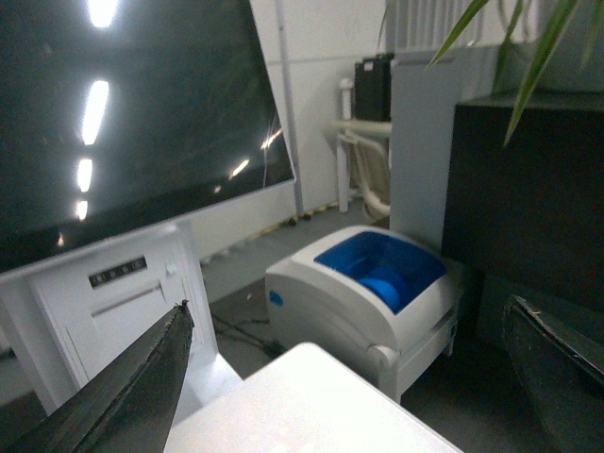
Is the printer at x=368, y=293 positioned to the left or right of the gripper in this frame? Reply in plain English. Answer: Right, judging by the image.
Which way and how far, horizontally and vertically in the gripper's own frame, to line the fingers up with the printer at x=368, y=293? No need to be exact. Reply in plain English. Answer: Move the gripper 6 cm right and 22 cm down.
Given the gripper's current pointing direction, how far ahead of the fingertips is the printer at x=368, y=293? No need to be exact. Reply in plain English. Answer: Estimated 27 cm.
